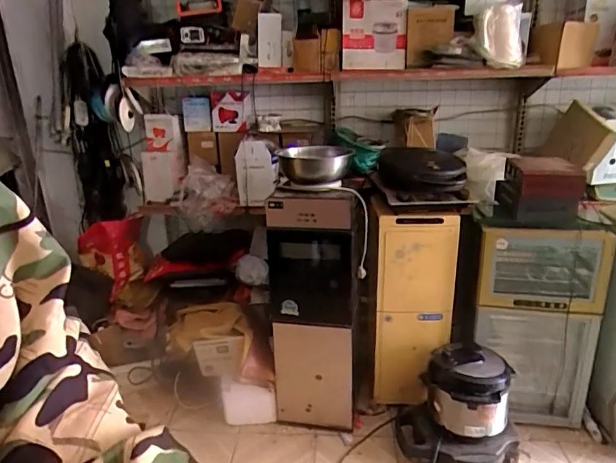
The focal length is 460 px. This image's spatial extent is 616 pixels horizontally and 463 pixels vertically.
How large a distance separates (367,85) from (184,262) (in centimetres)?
120.9

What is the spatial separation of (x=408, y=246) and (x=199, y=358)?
3.087 feet

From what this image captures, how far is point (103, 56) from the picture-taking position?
2145mm

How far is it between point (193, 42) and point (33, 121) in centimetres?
109.4

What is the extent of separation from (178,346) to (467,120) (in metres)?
1.492

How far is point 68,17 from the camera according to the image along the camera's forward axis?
2307 millimetres

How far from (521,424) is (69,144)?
8.110 feet

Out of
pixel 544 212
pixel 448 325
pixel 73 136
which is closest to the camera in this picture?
pixel 544 212

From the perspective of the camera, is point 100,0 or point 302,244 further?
point 100,0

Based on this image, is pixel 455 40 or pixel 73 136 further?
pixel 73 136

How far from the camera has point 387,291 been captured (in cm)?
172.6

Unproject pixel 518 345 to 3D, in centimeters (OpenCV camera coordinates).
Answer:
(88.5, 47.9, 193.2)

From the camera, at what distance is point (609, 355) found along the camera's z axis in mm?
1687

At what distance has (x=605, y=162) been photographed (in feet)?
6.137

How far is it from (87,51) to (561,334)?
2.436 meters

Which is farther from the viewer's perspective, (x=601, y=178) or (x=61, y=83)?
(x=61, y=83)

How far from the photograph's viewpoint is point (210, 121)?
2.125m

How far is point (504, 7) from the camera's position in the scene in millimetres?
1346

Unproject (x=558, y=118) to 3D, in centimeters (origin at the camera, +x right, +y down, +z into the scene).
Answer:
(102.3, -46.4, 187.0)

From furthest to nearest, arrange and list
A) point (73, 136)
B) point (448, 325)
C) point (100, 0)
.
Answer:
point (73, 136) > point (100, 0) > point (448, 325)

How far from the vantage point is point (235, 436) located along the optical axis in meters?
1.846

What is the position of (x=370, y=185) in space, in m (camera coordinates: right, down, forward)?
(0.244, -0.179, 1.802)

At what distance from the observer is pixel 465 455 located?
1564 millimetres
